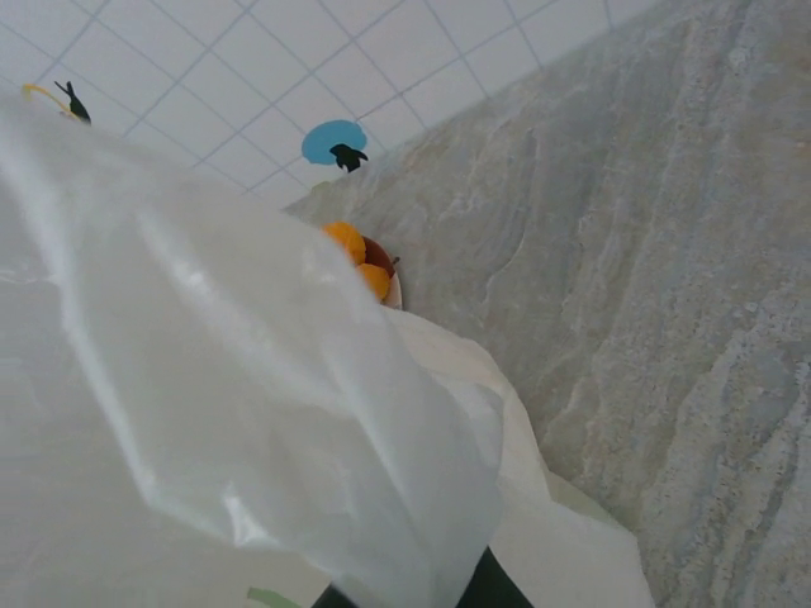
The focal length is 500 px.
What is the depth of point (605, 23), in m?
0.444
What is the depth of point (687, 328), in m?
0.293
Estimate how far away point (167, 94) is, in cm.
53.9
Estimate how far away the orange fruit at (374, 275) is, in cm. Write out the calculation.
Actual size ≈ 3.3 cm
Opposite edges: (367, 264), (387, 293)
Apparent size = √((387 − 367)² + (293 − 264)²) = 35 px
Depth = focal length × actual size ÷ apparent size = 500 × 3.3 ÷ 35 = 47.1 cm
